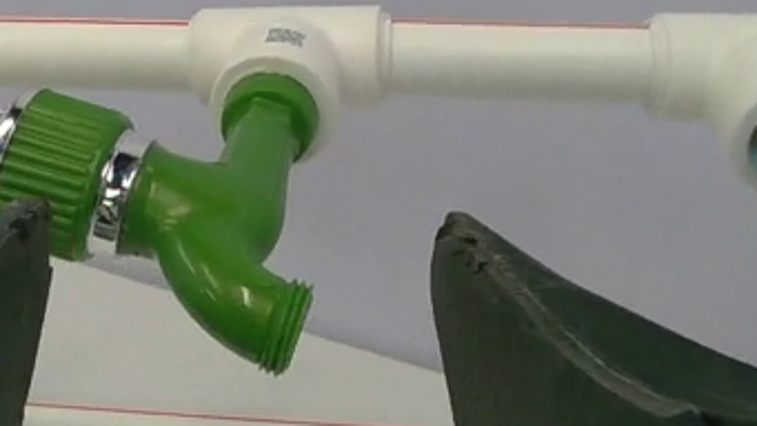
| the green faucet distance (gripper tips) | 2.0in |
